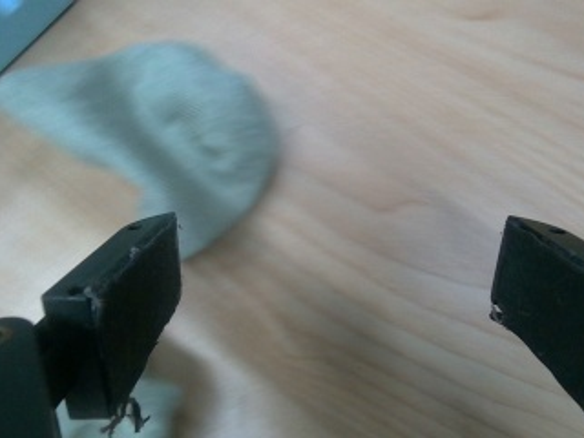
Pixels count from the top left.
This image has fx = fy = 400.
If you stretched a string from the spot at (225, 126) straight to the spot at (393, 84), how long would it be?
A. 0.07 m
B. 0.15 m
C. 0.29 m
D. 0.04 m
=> A
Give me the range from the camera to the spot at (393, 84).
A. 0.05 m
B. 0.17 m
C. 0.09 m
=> B
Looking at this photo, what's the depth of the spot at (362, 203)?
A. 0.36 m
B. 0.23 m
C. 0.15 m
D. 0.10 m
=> C
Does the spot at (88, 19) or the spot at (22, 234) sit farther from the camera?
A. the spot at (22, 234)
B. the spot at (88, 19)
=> B
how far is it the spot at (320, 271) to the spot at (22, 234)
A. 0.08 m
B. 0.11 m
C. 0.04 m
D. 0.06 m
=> B
